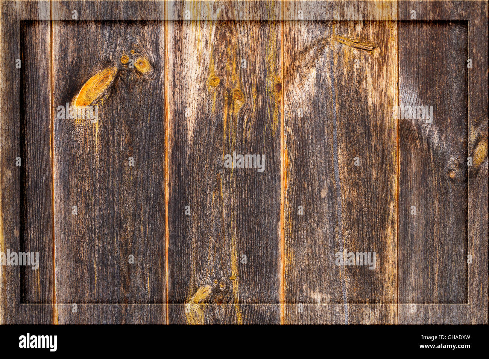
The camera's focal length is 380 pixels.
Could a parallel gripper set to 10 centimeters close around the vertical wooden plank near (219, 190)? (Y/N)
Answer:
N
Estimate depth: the vertical wooden plank near (219, 190).
Answer:
46.2 centimeters
